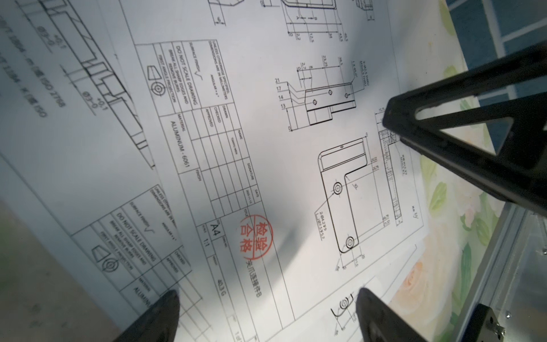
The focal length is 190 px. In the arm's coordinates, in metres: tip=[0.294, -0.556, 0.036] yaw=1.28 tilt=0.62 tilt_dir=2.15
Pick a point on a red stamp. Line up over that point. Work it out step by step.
Red stamp: at (255, 236)
Where the gripper would land: (251, 278)
Offset right in the image ≈ 0.003 m
Offset up in the image ≈ 0.023 m
Image right, in the arm's axes = (cos(yaw), sin(yaw)) = (cos(1.28), sin(1.28)) = (0.287, 0.958)
Image up, in the arm's axes = (-sin(yaw), cos(yaw)) = (-0.958, 0.287)
Move = offset right * image right + offset up * image up = 0.003 * (0.287, 0.958) + 0.023 * (-0.958, 0.287) = (-0.021, 0.009) m
New position = tip + move = (0.294, -0.556) + (-0.021, 0.009) = (0.273, -0.547) m
Distance to move = sqrt((-0.021)^2 + 0.009^2) = 0.023 m
Lined up already (within 0.02 m)? 0.023 >= 0.02, so no
